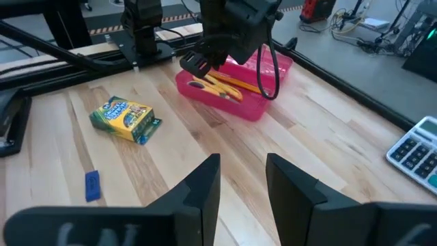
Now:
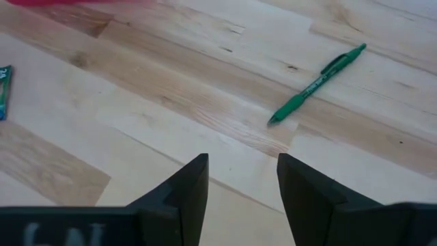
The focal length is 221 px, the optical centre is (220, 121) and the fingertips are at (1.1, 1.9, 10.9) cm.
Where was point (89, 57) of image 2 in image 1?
[202, 136]
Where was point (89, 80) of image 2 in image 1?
[196, 147]
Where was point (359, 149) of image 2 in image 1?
out of view
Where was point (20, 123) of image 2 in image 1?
[149, 151]
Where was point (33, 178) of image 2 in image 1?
[138, 183]
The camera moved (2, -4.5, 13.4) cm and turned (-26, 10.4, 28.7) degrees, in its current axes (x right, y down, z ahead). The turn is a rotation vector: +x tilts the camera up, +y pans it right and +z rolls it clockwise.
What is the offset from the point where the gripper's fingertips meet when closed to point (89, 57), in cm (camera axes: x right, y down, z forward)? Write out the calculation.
Match in image 1: (202, 136)
Lens distortion: small
With the camera's turn undone = (202, 136) rotated by (26, -10.4, -28.7) degrees = (143, 53)
Parallax in x = 143 - 89 = 54 px
Pixels from centre = 143 - 220 = -77 px
Depth = (focal length × move right - pixels from centre × move ahead) / parallax = (221 × 2 - (-77) × 13.4) / 54 = (442 - (-1031.8)) / 54 = 1473.8 / 54 = 27.3 cm
Right of the camera ≈ -16.5 cm
Down from the camera ≈ -8.0 cm
From the fingertips = (right, down, depth) - fingertips = (-16.5, -8.0, 27.3) - (1.1, 1.9, 10.9) = (-17.6, -9.9, 16.4) cm
Would closing now pinch that exact spot? no
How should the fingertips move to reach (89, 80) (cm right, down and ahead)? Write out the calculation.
Match in image 1: (196, 147)
Lens distortion: small
With the camera's turn undone = (196, 147) rotated by (26, -10.4, -28.7) degrees = (144, 67)
Parallax in x = 144 - 89 = 55 px
Pixels from centre = 144 - 220 = -76 px
Depth = (focal length × move right - pixels from centre × move ahead) / parallax = (221 × 2 - (-76) × 13.4) / 55 = (442 - (-1018.4)) / 55 = 1460.4 / 55 = 26.6 cm
Right of the camera ≈ -16.0 cm
Down from the camera ≈ -5.0 cm
From the fingertips = (right, down, depth) - fingertips = (-16.0, -5.0, 26.6) - (1.1, 1.9, 10.9) = (-17.1, -6.9, 15.7) cm
Would closing now pinch that exact spot? no
